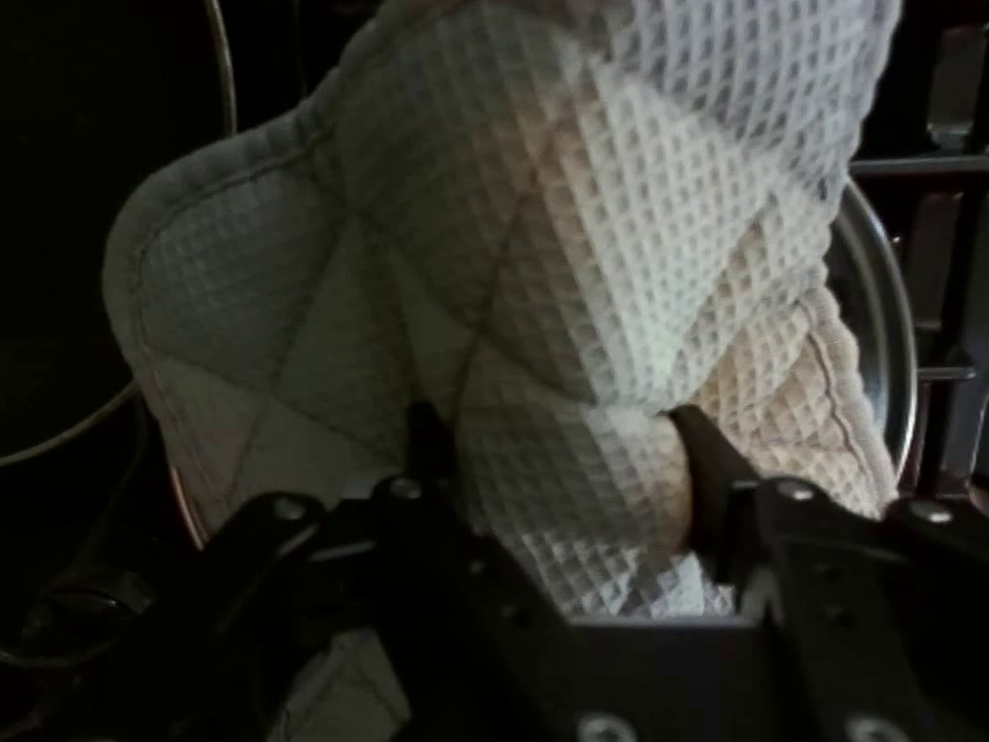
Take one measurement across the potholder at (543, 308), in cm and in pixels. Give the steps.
Real size ≈ 15.8 cm
Edges: (106, 308), (836, 308)
Apparent size = 836 - 106 = 730 px
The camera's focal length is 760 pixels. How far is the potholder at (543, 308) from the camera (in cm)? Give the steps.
Distance from the camera = focal length * real size / apparent size = 760 * 15.8 / 730 = 16.4 cm
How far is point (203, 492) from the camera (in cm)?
17.4
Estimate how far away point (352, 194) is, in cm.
14.5
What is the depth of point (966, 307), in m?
0.258
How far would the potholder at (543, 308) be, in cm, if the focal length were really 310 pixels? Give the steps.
Distance from the camera = focal length * real size / apparent size = 310 * 15.8 / 730 = 6.7 cm
